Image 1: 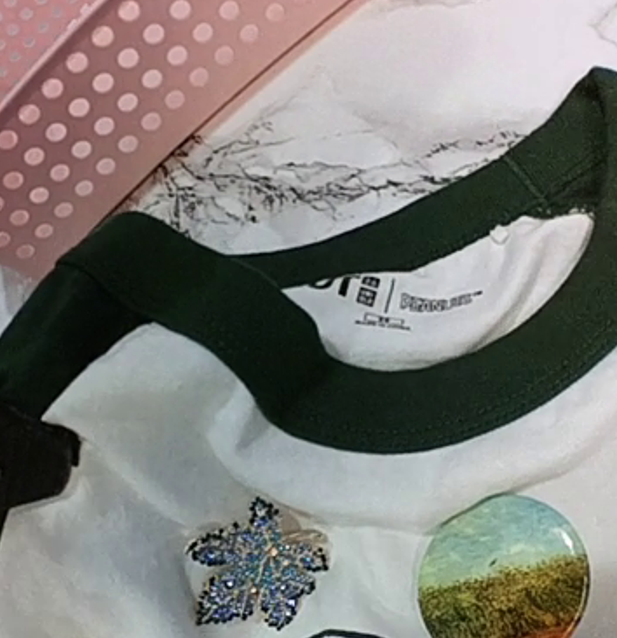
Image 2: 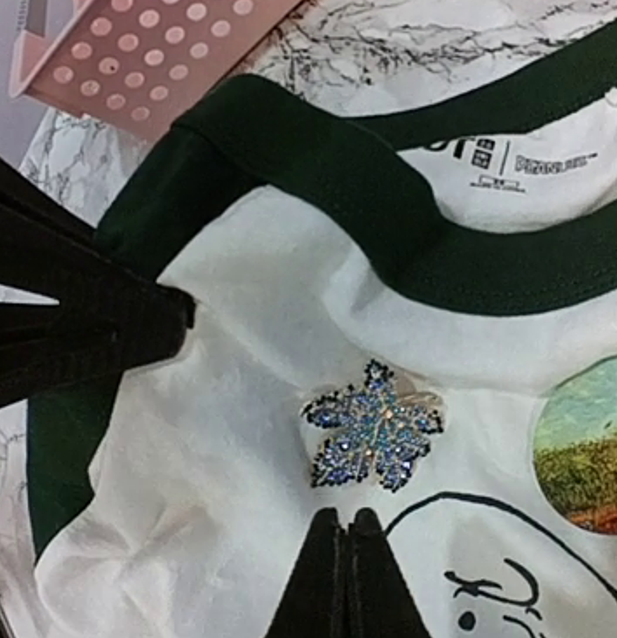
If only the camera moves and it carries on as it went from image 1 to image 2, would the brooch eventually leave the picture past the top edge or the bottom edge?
the top edge

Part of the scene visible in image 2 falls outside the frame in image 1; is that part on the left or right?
left

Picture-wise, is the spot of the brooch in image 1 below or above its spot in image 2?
below

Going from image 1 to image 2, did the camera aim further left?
yes

